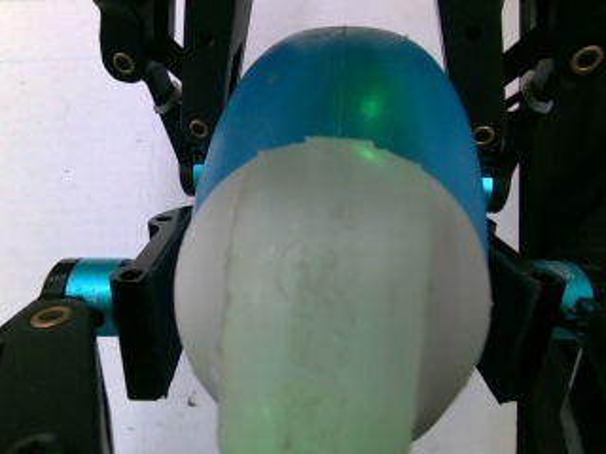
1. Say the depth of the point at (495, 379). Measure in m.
around 0.088 m
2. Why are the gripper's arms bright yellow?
They aren't yellow; the arms are black.
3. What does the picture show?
A close-up of a smooth, rounded blue and whitish object between black gripper parts with teal fittings, against a pale surface.
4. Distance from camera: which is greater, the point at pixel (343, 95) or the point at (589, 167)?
the point at (589, 167)
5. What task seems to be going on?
The gripper seems to be holding or closing around a rounded object.
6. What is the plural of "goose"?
Geese
